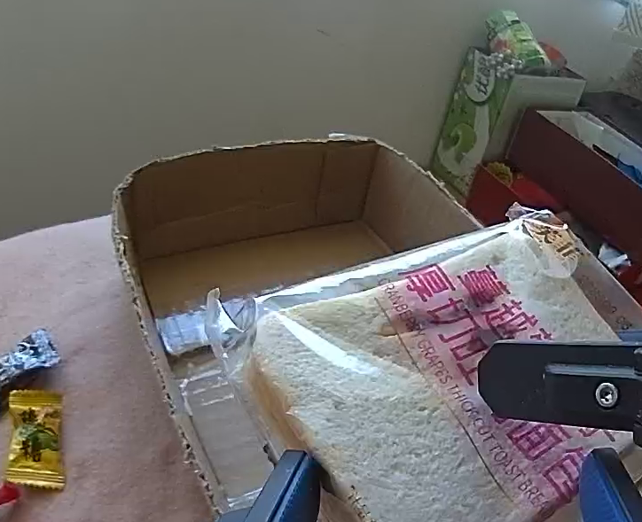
Need depth of the spot at pixel (336, 57) from the camera.
=> 0.776 m
Need depth of the spot at pixel (499, 469) from the camera.
=> 0.106 m
Need depth of the spot at pixel (499, 312) from the camera.
=> 0.136 m
